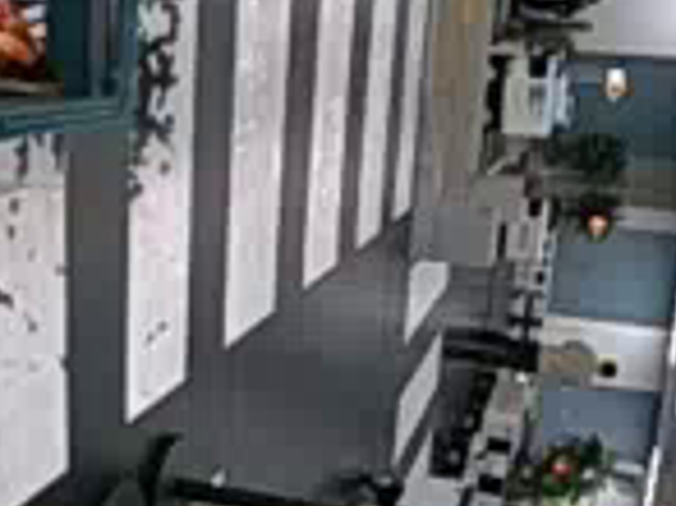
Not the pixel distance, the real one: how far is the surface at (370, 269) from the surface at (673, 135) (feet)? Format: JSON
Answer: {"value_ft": 31.2}
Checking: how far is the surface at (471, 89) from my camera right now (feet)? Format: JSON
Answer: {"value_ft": 25.4}
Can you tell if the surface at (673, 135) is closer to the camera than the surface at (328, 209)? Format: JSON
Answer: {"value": false}
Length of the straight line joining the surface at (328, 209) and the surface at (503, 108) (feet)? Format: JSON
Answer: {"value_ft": 16.7}
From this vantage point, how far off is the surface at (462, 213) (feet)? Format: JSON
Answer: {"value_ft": 22.4}
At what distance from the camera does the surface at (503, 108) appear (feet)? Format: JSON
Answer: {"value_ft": 30.1}
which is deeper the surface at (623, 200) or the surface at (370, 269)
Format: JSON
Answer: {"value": "surface at (623, 200)"}
